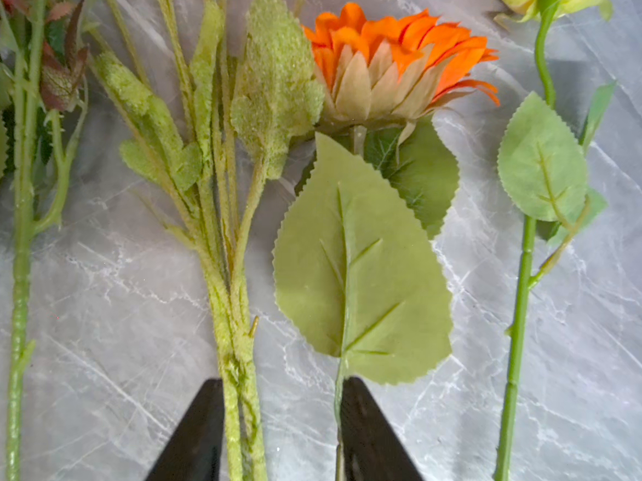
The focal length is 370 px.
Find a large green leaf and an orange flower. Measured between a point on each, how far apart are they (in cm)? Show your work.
Large green leaf: at (543, 171), depth ≈ 17.0 cm
Orange flower: at (393, 66), depth ≈ 12.9 cm
Offset across the image ≈ 8.8 cm
Depth offset = 17.0 − 12.9 = 4.1 cm
Distance = √(offset across the image² + depth offset²) = √(8.8² + 4.1²) = 9.7 cm
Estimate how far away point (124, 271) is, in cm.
17.9
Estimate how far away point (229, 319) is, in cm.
16.2
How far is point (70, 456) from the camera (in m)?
0.166
